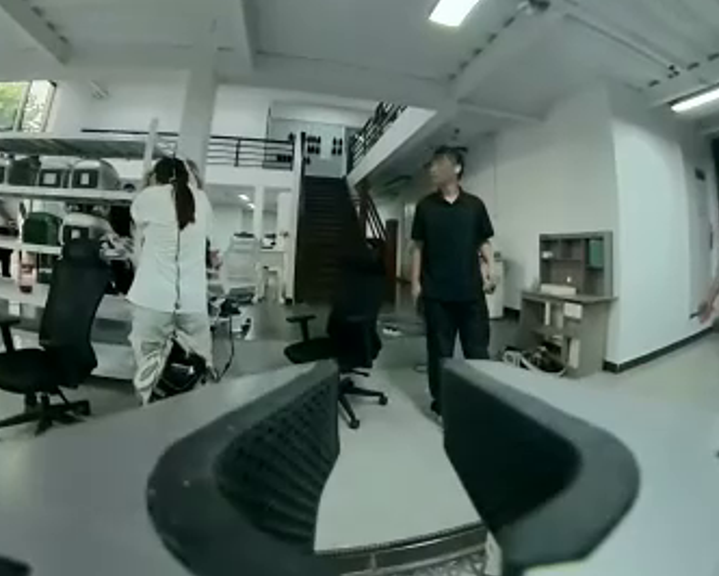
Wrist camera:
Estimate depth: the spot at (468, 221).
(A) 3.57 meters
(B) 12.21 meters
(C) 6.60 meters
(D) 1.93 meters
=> D
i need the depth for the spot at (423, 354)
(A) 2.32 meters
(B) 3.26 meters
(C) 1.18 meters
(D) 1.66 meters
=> B
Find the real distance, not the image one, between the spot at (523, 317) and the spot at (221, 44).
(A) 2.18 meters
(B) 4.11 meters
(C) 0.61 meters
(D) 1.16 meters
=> B
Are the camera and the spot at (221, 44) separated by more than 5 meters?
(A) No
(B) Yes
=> A
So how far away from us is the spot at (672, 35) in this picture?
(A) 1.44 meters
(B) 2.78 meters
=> A
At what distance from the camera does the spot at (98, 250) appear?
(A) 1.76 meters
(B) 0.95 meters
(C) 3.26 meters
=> A
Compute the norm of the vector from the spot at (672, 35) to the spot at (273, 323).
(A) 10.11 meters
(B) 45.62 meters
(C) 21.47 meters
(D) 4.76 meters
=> D
